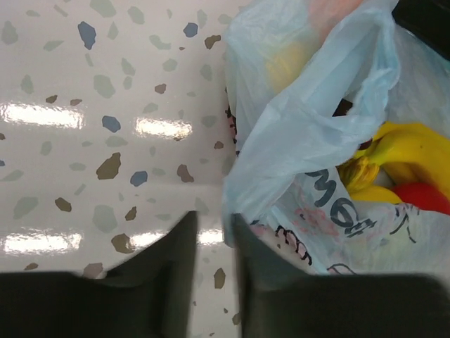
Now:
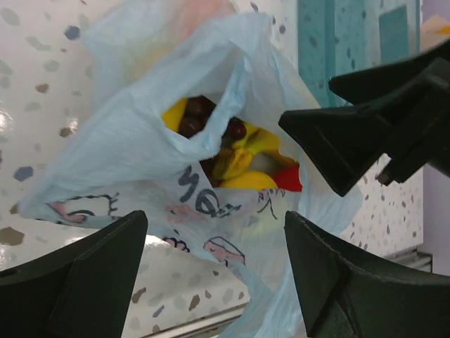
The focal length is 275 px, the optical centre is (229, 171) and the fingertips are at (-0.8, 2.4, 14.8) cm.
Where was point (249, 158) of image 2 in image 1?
[376, 170]
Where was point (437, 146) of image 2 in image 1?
out of view
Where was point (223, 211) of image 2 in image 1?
[360, 226]
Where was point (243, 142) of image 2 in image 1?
[367, 152]
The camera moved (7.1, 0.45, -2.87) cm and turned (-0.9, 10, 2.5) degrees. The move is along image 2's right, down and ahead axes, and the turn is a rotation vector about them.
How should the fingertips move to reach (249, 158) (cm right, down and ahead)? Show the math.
Match in image 1: (376, 170)
Lens distortion: small
Without the rotation = (376, 170) rotated by (0.9, -10, -2.5) degrees = (319, 161)
Parallax in x = 319 - 249 = 70 px
Pixels from centre = 319 - 229 = 90 px
Depth = (focal length * move right - pixels from centre * move ahead) / parallax = (275 * 7.1 - 90 * (-2.87)) / 70 = (1952.5 - (-258.3)) / 70 = 2210.8 / 70 = 31.6 cm
Right of the camera = (x - centre x) * depth / focal length = (249 - 229) * 31.6 / 275 = 2.3 cm
Down from the camera = (y - centre y) * depth / focal length = (158 - 171) * 31.6 / 275 = -1.5 cm
Offset = (right, down, depth) - fingertips = (2.3, -1.5, 31.6) - (-0.8, 2.4, 14.8) = (3.1, -3.9, 16.8) cm
Between the fingers? no
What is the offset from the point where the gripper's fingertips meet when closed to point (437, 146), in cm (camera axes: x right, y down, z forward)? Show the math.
Match in image 1: out of view, so can't triangulate
Depth: about 16.0 cm
Right of the camera: about 12.3 cm
Down from the camera: about -1.4 cm
Offset = (right, down, depth) - fingertips = (12.3, -1.4, 16.0) - (-0.8, 2.4, 14.8) = (13.1, -3.8, 1.2) cm
Between the fingers? no
